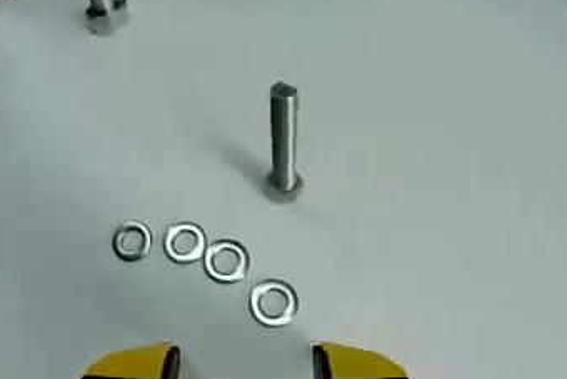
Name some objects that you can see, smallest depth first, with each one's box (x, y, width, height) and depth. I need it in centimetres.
1. metal washer: [250, 279, 49, 48]; 13.6 cm
2. silver metal bolt: [267, 82, 37, 120]; 15.0 cm

